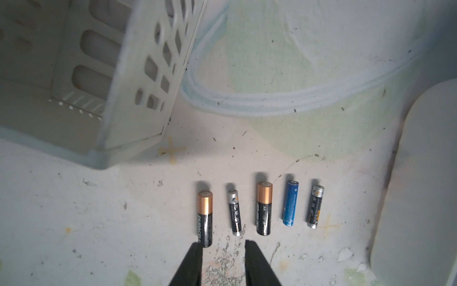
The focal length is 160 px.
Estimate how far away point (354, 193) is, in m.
0.176
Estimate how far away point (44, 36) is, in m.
0.106
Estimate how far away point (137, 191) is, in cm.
14.3
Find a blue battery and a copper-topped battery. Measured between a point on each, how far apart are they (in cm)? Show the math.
Blue battery: pixel (292, 185), depth ~ 15.4 cm
Copper-topped battery: pixel (264, 186), depth ~ 14.8 cm
Offset across the image ~ 2.9 cm
Depth offset = 15.4 - 14.8 = 0.6 cm
Straight-line distance = sqrt(offset across the image**2 + depth offset**2) = sqrt(2.9**2 + 0.6**2) = 3.0 cm
